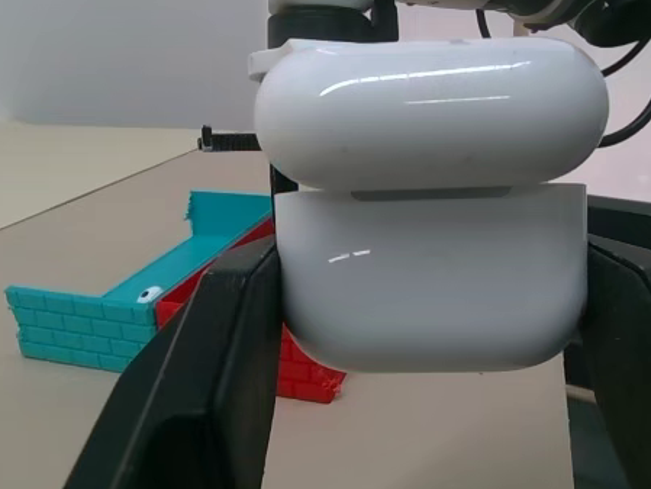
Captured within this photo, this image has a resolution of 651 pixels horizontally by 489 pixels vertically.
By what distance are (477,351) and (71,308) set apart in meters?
0.202

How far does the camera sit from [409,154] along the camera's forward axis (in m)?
0.075

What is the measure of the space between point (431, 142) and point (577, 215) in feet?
0.088

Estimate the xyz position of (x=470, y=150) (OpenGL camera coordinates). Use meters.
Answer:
(0.019, 0.012, -0.074)

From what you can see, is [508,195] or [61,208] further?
[61,208]

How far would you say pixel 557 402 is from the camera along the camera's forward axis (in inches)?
8.17

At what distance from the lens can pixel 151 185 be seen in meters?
0.514

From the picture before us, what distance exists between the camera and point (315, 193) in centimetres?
8.6

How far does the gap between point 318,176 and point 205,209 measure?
0.309m

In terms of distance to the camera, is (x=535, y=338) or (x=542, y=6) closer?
(x=535, y=338)

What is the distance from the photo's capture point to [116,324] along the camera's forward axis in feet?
0.778

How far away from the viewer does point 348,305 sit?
0.086 metres

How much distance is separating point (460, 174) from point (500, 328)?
0.024 meters

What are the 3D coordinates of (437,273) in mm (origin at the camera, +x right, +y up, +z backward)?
(17, -4, -84)

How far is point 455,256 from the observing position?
0.275 ft

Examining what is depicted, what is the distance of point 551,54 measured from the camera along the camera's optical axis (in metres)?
0.072

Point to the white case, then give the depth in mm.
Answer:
(431, 215), 84 mm

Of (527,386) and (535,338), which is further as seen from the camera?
(527,386)
